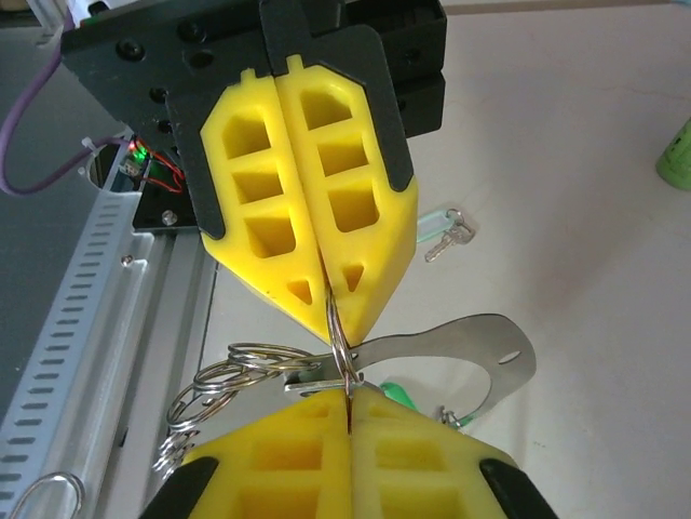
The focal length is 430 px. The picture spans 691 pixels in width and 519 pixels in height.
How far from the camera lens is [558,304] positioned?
1.053 ft

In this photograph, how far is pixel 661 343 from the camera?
0.984 ft

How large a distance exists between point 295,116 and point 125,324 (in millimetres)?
293

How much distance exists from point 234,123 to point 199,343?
0.253 meters

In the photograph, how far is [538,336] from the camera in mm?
308

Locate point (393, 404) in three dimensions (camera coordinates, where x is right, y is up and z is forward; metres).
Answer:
(0.010, -0.028, 0.082)

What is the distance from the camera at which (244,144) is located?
102mm

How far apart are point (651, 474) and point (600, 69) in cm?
43.5

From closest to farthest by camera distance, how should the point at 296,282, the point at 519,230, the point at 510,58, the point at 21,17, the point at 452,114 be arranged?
the point at 296,282
the point at 519,230
the point at 452,114
the point at 510,58
the point at 21,17

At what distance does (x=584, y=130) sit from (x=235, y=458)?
1.573ft

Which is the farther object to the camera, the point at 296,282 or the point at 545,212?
the point at 545,212

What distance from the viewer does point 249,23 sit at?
106mm

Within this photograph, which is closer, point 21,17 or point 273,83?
point 273,83

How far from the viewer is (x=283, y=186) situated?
95 millimetres

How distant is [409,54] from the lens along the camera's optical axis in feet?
0.422

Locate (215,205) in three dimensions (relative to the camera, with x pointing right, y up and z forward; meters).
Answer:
(-0.029, 0.012, 0.096)

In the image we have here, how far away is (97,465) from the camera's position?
271 millimetres
